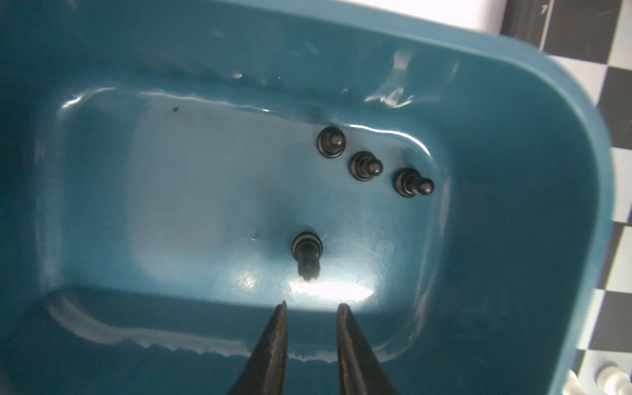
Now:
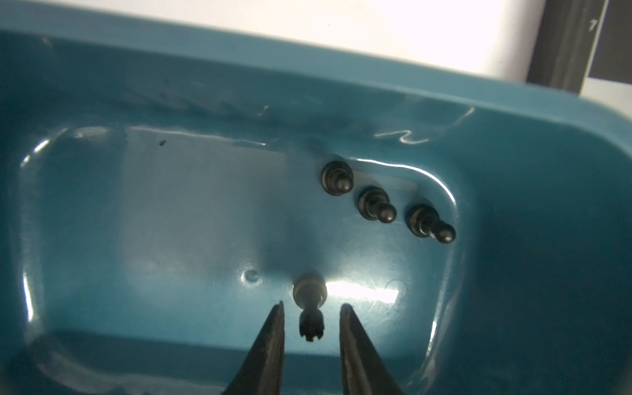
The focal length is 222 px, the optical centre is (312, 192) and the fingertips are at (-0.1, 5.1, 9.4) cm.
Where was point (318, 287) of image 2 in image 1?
[315, 242]
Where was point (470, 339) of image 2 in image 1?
[451, 288]
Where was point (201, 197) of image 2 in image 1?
[210, 159]
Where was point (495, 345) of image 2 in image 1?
[471, 288]
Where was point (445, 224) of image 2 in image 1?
[425, 179]
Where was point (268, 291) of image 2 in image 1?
[269, 249]
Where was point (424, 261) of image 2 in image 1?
[409, 221]
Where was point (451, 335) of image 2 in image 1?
[435, 289]
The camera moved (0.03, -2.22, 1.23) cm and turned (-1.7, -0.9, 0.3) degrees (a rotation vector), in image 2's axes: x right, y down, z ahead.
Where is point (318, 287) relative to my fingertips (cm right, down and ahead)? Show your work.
In image 1: (315, 242)
Lens distortion: small
Corrected for the turn = (315, 242) rotated by (1.7, 0.9, -0.3) degrees = (319, 235)
Disparity in y = 235 − 287 = -52 px
Pixels from centre = 235 − 192 = 43 px
Depth = (focal length × move down − pixels from centre × move ahead) ÷ disparity = (222 × (-2.22) − 43 × 1.23) ÷ (-52) = (-492.84 − 52.89) ÷ (-52) = -545.73 ÷ (-52) = 10.5 cm
Right of the camera ≈ 0.3 cm
Down from the camera ≈ 4.2 cm
Offset = (right, down, depth) − fingertips = (0.3, 4.2, 10.5) − (-0.1, 5.1, 9.4) = (0.4, -0.9, 1.1) cm
Between the fingers? maybe
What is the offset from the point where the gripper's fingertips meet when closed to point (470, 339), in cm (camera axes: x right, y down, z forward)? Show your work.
In image 1: (451, 288)
Lens distortion: small
Corrected for the turn = (451, 288) rotated by (1.7, 0.9, -0.3) degrees = (455, 280)
Disparity in y = 280 − 339 = -59 px
Pixels from centre = 280 − 192 = 88 px
Depth = (focal length × move down − pixels from centre × move ahead) ÷ disparity = (222 × (-2.22) − 88 × 1.23) ÷ (-59) = (-492.84 − 108.24) ÷ (-59) = -601.08 ÷ (-59) = 10.2 cm
Right of the camera ≈ 7.3 cm
Down from the camera ≈ 6.4 cm
Offset = (right, down, depth) − fingertips = (7.3, 6.4, 10.2) − (-0.1, 5.1, 9.4) = (7.4, 1.3, 0.8) cm
Between the fingers? no
